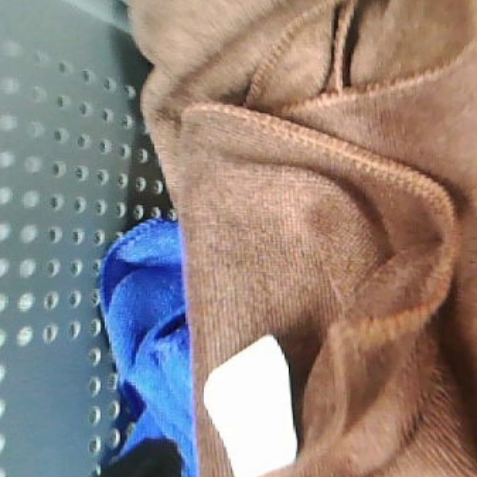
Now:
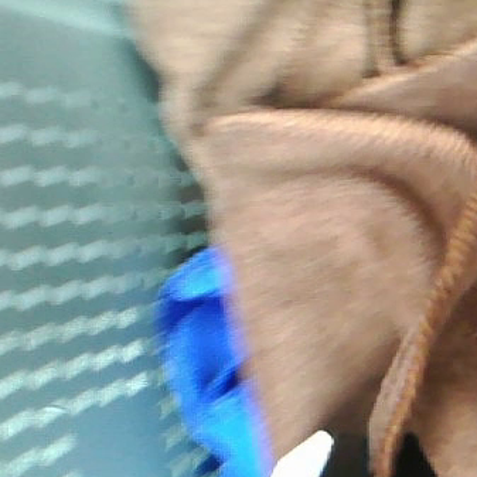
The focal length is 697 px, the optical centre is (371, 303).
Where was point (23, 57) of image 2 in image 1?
[29, 24]
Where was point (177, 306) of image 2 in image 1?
[119, 266]
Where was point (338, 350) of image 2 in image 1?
[275, 305]
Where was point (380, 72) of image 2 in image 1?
[333, 90]
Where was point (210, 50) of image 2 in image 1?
[196, 47]
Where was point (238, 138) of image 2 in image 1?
[208, 123]
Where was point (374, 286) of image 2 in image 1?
[310, 257]
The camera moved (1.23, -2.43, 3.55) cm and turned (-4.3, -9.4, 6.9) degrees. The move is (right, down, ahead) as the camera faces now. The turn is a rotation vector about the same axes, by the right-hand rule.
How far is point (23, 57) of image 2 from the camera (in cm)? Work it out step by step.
Match in image 1: (29, 24)
Lens distortion: small
Without the rotation = (29, 24) rotated by (4.3, 9.4, -6.9) degrees = (121, 18)
Parallax in x = 121 - 23 = 98 px
Pixels from centre = 121 - 371 = -250 px
Depth = (focal length × move right - pixels from centre × move ahead) / parallax = (697 × 1.23 - (-250) × 3.55) / 98 = (857.31 - (-887.5)) / 98 = 1744.81 / 98 = 17.8 cm
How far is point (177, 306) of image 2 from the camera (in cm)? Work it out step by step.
Match in image 1: (119, 266)
Lens distortion: small
Without the rotation = (119, 266) rotated by (4.3, 9.4, -6.9) degrees = (235, 239)
Parallax in y = 239 - 306 = -67 px
Pixels from centre = 239 - 303 = -64 px
Depth = (focal length × move down - pixels from centre × move ahead) / parallax = (697 × (-2.43) - (-64) × 3.55) / (-67) = (-1693.71 - (-227.2)) / (-67) = -1466.51 / (-67) = 21.9 cm
